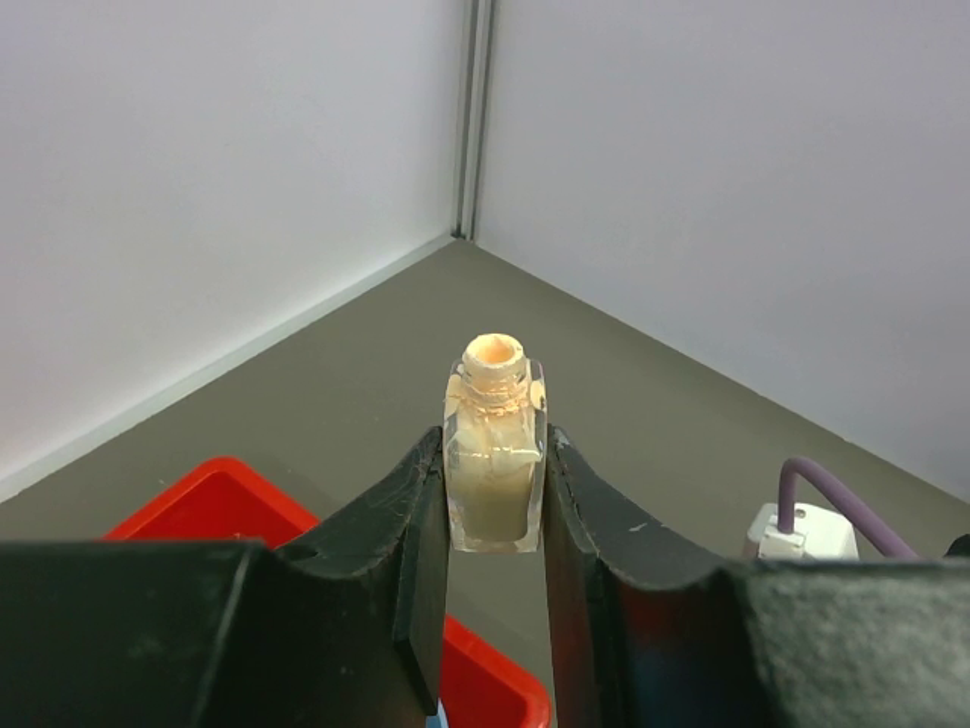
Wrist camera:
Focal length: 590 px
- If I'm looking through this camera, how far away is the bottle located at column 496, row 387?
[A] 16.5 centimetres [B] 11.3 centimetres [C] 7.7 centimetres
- B
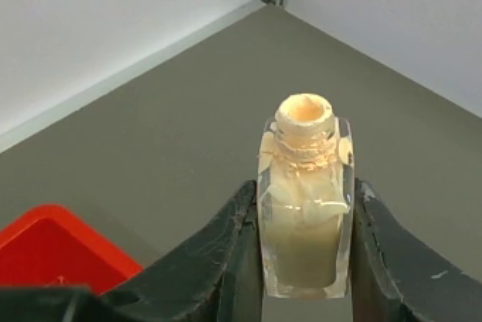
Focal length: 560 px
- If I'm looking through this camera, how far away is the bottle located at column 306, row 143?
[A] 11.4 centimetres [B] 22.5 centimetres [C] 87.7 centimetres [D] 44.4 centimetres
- A
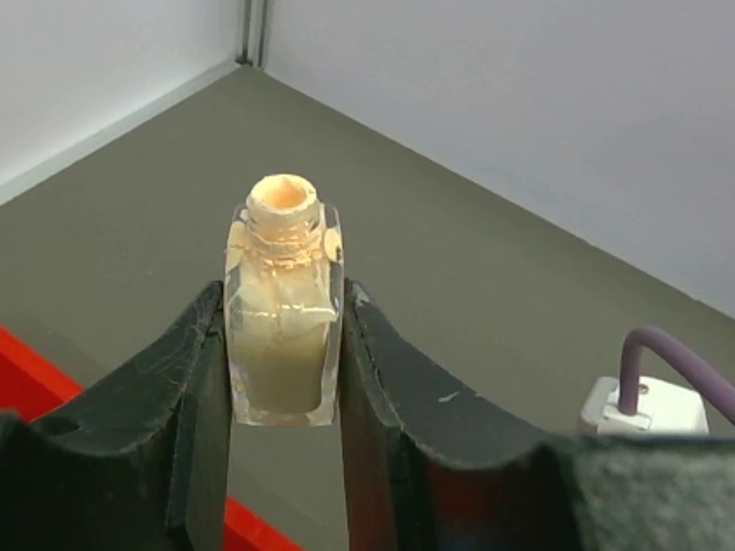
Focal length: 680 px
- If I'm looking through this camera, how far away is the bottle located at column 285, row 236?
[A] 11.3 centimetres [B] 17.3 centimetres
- A
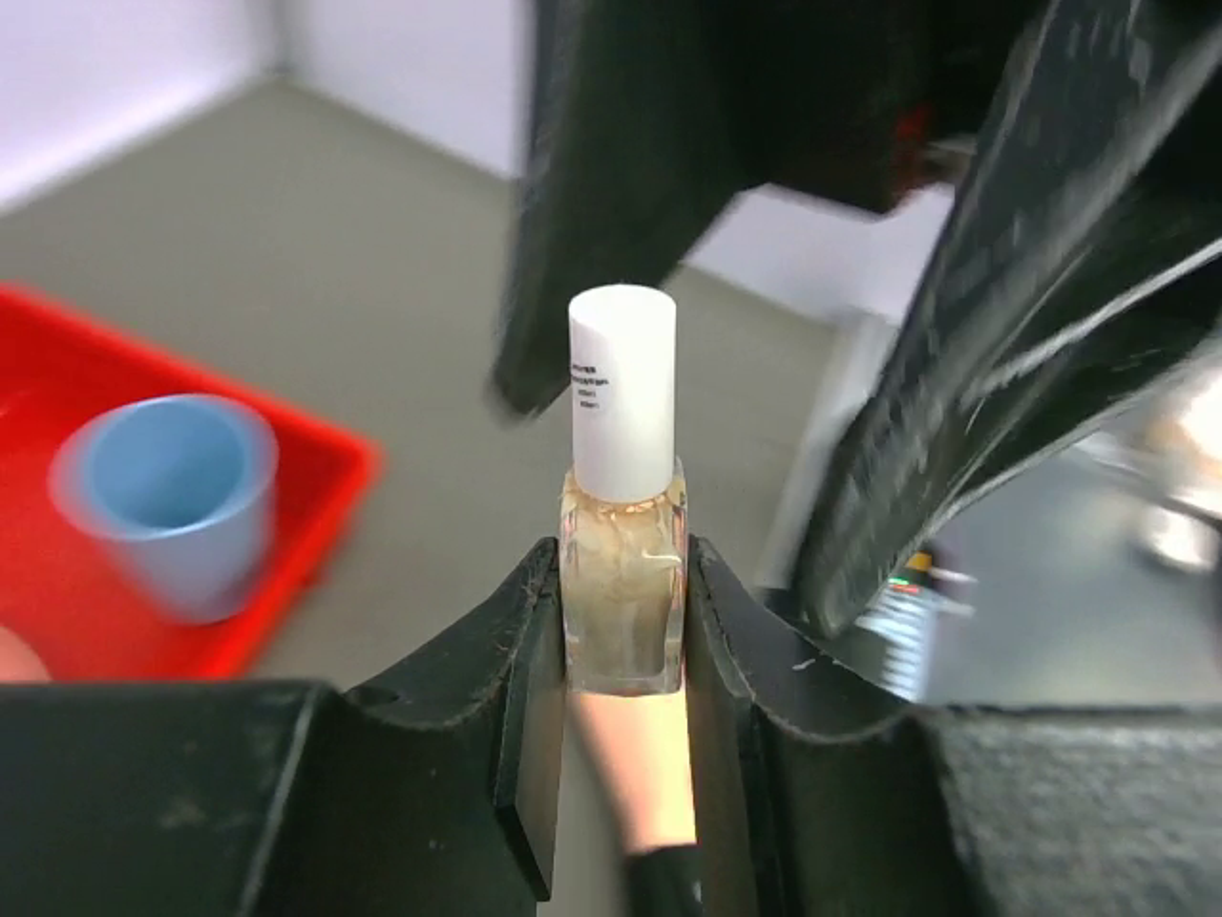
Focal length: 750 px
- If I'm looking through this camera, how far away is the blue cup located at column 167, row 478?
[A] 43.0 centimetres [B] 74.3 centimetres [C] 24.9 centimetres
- A
